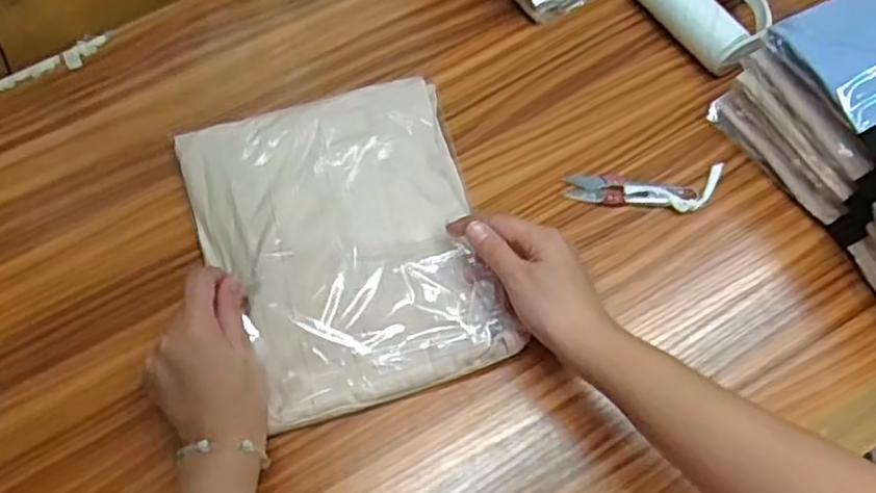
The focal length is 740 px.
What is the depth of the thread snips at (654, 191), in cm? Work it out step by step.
Edges: (564, 192), (720, 180)
Actual size ≈ 12.3 cm
Size in the image = √((720 − 564)² + (192 − 180)²) = 156 px
Distance from the camera = focal length × actual size ÷ size in the image = 740 × 12.3 ÷ 156 = 58.3 cm
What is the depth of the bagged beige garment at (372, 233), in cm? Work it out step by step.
Edges: (294, 105), (402, 397)
Actual size ≈ 23.0 cm
Size in the image = √((402 − 294)² + (397 − 105)²) = 311 px
Distance from the camera = focal length × actual size ÷ size in the image = 740 × 23.0 ÷ 311 = 54.7 cm
